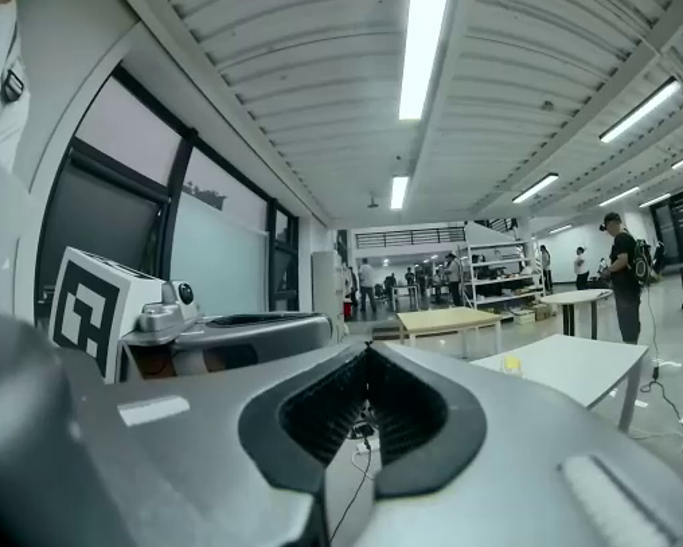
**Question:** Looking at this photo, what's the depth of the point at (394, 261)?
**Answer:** Approximately 485 cm.

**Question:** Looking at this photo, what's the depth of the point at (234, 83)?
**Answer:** Approximately 113 cm.

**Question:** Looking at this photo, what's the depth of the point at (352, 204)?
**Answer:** Approximately 380 cm.

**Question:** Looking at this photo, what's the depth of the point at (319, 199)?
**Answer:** Approximately 351 cm.

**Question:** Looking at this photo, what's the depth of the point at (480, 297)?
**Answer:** Approximately 353 cm.

